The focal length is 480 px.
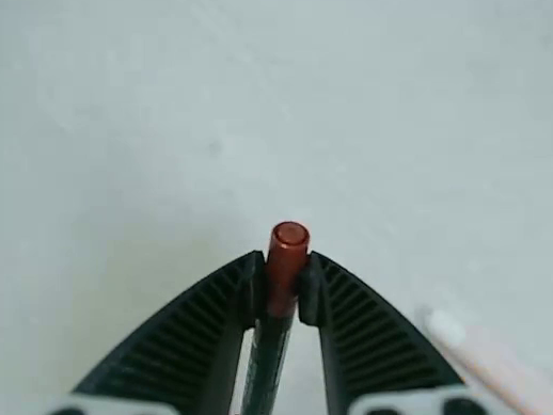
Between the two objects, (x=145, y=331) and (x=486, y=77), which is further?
(x=486, y=77)

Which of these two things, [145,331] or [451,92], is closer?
[145,331]

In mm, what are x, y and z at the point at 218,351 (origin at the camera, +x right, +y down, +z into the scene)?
(-11, 28, 96)

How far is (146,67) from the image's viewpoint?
23.3 cm

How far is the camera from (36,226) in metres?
0.26

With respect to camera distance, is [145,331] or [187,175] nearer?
[145,331]

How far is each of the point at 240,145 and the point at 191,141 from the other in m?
0.03

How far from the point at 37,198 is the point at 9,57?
7.4cm

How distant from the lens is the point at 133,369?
0.293ft

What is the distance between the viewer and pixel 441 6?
0.19m

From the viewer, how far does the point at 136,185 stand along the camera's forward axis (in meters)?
0.24

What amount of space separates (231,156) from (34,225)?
117 mm

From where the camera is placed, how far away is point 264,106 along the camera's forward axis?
0.712ft

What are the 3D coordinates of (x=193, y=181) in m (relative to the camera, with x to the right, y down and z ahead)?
(-0.039, -0.012, 0.233)

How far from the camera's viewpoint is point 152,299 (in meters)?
0.25

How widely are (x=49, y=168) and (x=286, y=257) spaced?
0.589 ft

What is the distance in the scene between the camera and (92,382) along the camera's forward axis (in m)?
0.09

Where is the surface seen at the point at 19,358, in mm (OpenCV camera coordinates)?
(-139, 82, 275)

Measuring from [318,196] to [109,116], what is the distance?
11.2 cm

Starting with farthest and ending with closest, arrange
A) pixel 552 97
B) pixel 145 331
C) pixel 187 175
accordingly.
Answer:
pixel 187 175 > pixel 552 97 > pixel 145 331

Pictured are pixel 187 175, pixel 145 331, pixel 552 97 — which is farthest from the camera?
pixel 187 175

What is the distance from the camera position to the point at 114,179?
24.6cm

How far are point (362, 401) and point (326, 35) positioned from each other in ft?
0.53
